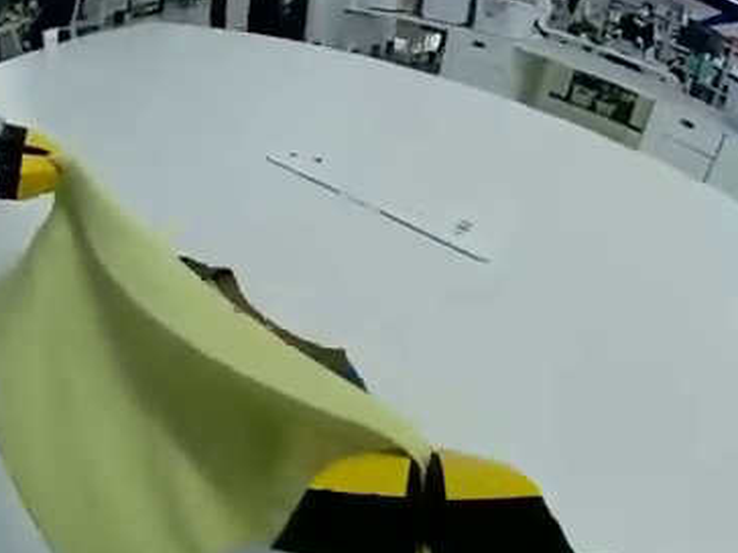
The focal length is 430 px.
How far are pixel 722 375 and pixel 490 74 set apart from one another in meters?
2.136

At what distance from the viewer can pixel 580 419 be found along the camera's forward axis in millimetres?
255

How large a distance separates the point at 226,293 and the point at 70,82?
844 millimetres

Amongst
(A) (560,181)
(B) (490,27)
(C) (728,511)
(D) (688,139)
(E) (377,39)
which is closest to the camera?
(C) (728,511)

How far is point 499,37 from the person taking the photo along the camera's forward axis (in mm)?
1909

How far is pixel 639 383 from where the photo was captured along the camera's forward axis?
10.97 inches

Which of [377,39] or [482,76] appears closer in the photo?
[482,76]

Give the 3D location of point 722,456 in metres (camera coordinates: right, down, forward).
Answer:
(0.257, 0.143, 0.218)

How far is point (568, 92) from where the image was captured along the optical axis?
3885 mm

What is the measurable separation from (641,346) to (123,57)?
3.998ft

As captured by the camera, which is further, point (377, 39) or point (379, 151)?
point (377, 39)

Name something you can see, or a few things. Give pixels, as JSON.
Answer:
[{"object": "dark collar", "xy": [314, 350]}]

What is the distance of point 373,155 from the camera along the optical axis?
523 millimetres

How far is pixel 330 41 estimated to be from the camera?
254.0cm

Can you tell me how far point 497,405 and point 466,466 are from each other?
0.587 ft

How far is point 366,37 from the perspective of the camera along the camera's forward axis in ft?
8.947

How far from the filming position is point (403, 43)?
2962mm

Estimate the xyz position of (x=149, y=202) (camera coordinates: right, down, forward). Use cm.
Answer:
(-23.1, -7.3, 40.1)
